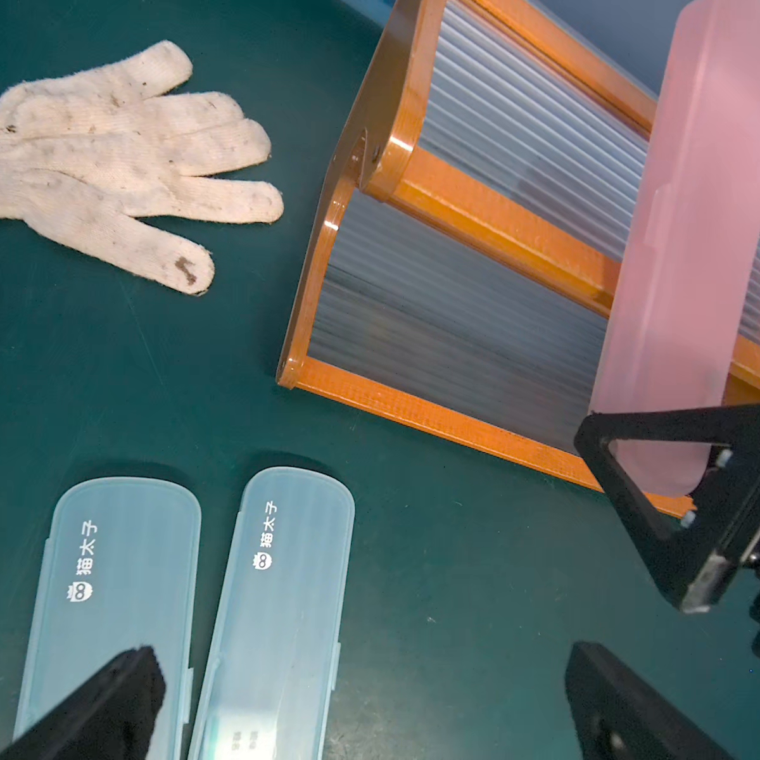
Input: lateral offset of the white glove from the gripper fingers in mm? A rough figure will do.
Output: Around 174 millimetres to the left.
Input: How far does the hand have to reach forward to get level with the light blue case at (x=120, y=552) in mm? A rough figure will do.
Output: The light blue case at (x=120, y=552) is 112 millimetres ahead.
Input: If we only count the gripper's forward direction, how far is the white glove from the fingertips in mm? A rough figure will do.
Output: About 245 millimetres, forward only.
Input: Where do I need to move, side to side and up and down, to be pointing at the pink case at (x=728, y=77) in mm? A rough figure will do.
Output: 160 millimetres to the right and 126 millimetres up.
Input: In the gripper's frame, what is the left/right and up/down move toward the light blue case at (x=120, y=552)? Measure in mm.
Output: To line the gripper up with the light blue case at (x=120, y=552) in its own frame, it should move 133 millimetres to the left and 81 millimetres down.
